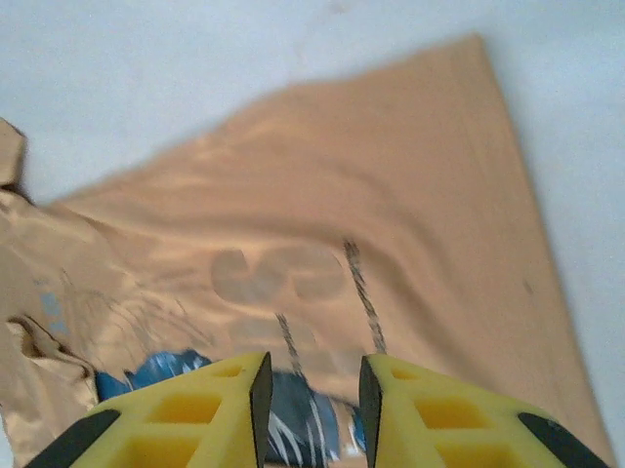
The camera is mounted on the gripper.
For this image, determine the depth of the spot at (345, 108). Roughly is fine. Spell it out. twenty centimetres
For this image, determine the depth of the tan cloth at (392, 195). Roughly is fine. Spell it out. twenty centimetres
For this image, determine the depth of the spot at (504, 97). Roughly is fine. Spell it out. seventeen centimetres
